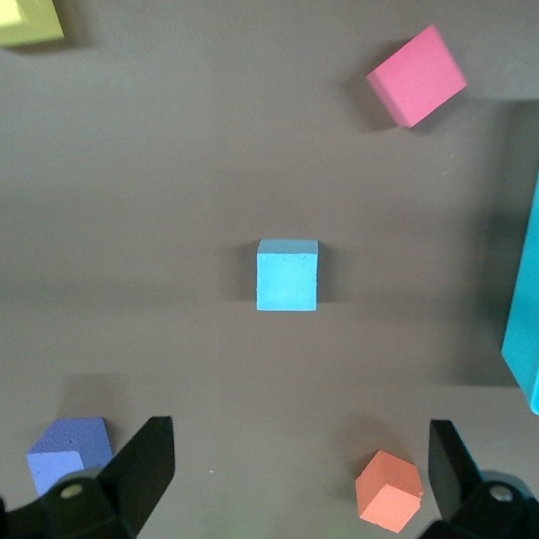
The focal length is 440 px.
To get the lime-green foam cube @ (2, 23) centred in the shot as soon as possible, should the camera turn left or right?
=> left
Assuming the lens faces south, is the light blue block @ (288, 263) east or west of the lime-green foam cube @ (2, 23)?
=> west
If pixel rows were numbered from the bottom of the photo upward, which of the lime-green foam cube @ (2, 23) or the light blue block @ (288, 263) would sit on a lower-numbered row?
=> the light blue block
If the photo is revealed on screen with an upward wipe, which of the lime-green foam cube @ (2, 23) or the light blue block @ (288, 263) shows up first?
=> the light blue block
